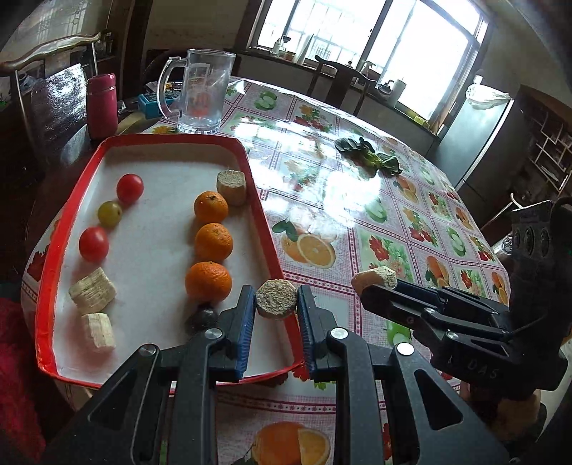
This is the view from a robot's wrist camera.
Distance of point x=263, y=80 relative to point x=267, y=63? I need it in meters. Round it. roughly 0.14 m
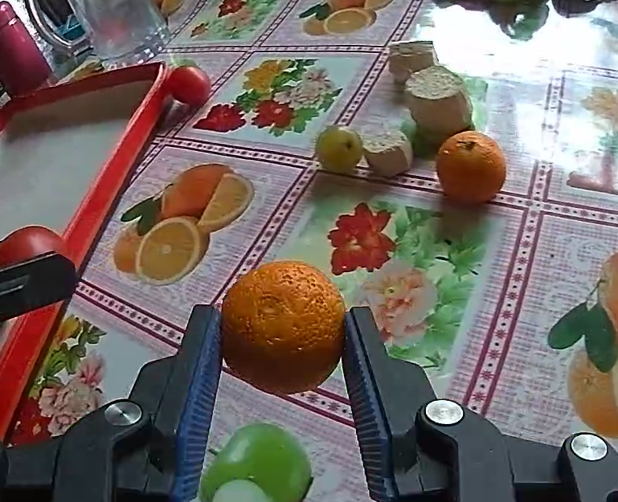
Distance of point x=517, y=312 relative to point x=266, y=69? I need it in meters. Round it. roughly 0.27 m
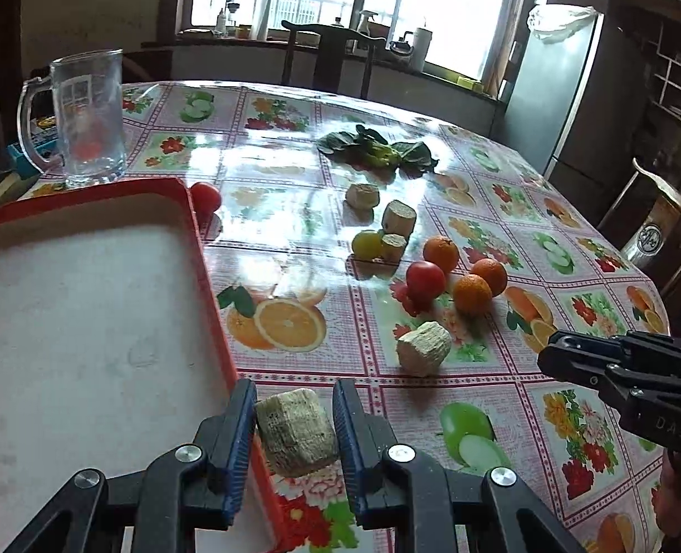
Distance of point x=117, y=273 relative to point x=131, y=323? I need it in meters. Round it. roughly 0.05 m
